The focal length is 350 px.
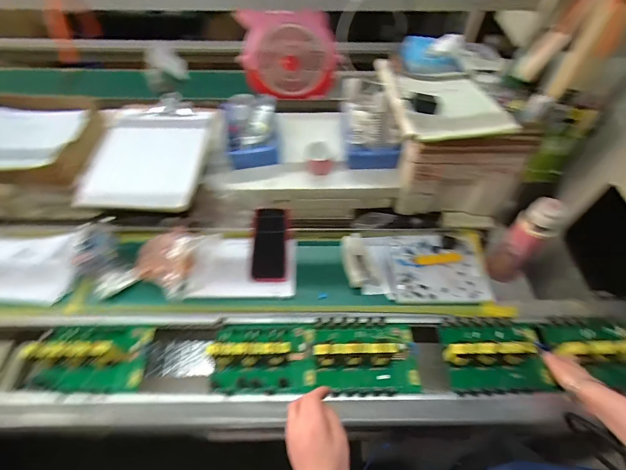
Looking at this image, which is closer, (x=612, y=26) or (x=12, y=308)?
(x=612, y=26)

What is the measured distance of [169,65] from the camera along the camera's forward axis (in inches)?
42.22

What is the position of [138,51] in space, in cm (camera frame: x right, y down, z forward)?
(-52.8, -55.4, 106.1)

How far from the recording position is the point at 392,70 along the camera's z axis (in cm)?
72.3

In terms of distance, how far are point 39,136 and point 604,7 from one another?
1111 mm

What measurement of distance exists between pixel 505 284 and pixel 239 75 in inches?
35.70

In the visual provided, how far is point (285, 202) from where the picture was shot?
85.0 cm

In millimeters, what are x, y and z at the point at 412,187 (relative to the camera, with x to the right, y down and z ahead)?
(229, -110, 806)

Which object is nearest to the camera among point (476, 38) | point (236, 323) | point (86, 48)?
point (236, 323)

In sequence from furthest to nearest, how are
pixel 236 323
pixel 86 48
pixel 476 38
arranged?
pixel 476 38
pixel 86 48
pixel 236 323

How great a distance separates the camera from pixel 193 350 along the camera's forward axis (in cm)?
72.9

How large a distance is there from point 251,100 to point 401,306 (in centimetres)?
58.7

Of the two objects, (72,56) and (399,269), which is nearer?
(399,269)

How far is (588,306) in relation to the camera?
2.244ft

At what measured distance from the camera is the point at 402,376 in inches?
24.31

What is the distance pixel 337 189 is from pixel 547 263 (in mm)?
579

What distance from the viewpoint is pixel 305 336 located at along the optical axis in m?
0.647

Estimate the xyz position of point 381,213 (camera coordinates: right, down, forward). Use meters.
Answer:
(0.164, -0.051, 0.845)

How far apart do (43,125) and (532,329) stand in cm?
113.7

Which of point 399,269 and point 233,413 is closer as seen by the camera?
point 233,413

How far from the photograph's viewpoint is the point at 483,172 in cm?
76.0

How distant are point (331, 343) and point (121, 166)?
60.1 centimetres

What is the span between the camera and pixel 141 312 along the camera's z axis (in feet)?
2.174
